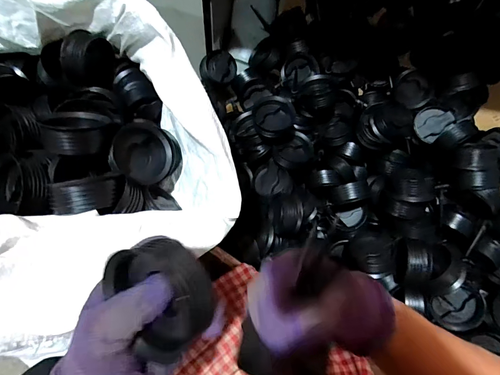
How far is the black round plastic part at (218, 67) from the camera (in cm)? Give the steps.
Edges: (199, 67), (237, 67)
True span ≈ 7.8 cm
Span in the image = 237 - 199 = 38 px
Focal length ≈ 330 px
Distance = focal length · true span / span in the image = 330 · 7.8 / 38 = 67.7 cm
